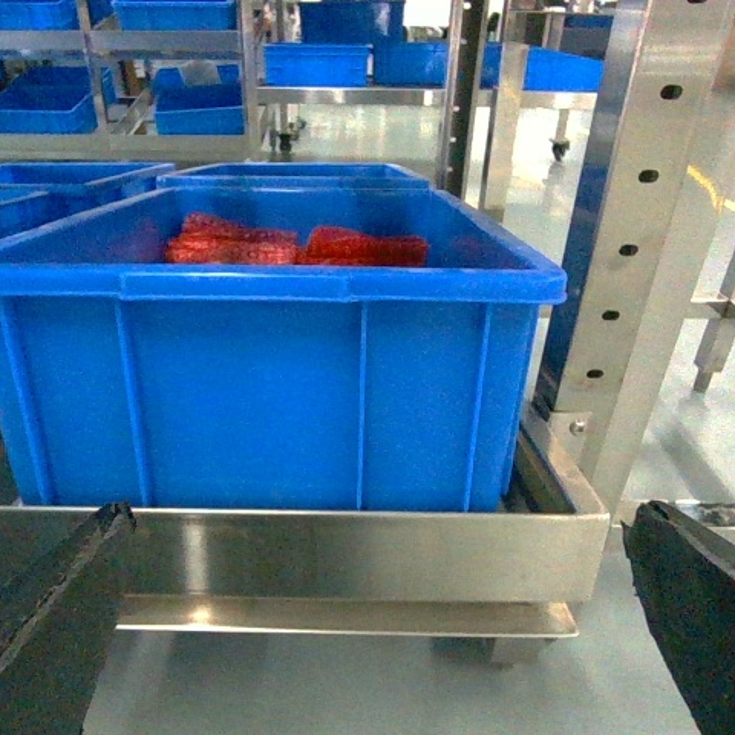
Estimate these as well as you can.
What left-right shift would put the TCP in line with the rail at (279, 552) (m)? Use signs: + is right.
-0.038

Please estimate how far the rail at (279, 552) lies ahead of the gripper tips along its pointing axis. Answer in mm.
200

